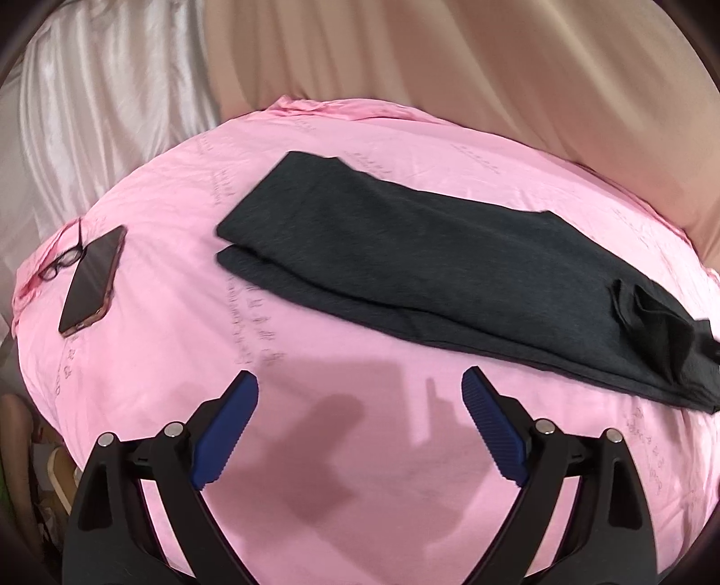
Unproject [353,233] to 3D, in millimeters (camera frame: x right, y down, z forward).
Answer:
(-5, -46, 214)

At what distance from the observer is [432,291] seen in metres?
0.184

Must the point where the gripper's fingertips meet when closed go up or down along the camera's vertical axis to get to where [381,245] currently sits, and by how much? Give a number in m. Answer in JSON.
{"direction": "up", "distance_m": 0.070}

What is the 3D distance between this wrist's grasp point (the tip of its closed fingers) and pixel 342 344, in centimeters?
4.9

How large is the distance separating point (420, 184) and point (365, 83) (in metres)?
0.324

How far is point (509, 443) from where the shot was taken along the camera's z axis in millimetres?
67

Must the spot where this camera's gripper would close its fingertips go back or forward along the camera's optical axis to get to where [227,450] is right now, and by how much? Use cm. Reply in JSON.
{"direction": "back", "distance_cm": 5.6}

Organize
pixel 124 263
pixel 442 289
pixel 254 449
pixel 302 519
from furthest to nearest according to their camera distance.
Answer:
1. pixel 124 263
2. pixel 442 289
3. pixel 254 449
4. pixel 302 519

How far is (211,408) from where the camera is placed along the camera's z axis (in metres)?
0.079

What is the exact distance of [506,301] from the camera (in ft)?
0.619

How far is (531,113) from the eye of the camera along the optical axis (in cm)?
34.9

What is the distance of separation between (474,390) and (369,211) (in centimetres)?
17.3

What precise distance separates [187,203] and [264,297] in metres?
0.206

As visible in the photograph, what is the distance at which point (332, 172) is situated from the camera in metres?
0.251

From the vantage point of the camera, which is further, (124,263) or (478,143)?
(478,143)

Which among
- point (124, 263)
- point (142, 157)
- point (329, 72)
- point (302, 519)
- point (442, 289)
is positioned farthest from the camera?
point (329, 72)

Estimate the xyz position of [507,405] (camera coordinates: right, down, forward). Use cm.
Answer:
(5.0, 3.9, 8.0)

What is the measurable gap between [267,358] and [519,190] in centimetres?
39.1

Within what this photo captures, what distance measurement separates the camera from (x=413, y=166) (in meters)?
0.358

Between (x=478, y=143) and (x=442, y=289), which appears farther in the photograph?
(x=478, y=143)

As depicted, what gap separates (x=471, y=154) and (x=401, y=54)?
0.762 feet

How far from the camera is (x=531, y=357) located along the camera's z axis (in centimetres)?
16.1

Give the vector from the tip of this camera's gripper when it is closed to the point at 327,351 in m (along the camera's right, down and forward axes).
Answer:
(-0.020, 0.003, 0.045)

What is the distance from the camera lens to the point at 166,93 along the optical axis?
13.77 inches

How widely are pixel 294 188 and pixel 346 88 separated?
1.341 feet

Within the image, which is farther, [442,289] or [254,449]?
[442,289]

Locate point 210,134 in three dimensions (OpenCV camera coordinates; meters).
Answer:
(-0.321, -0.341, 0.469)
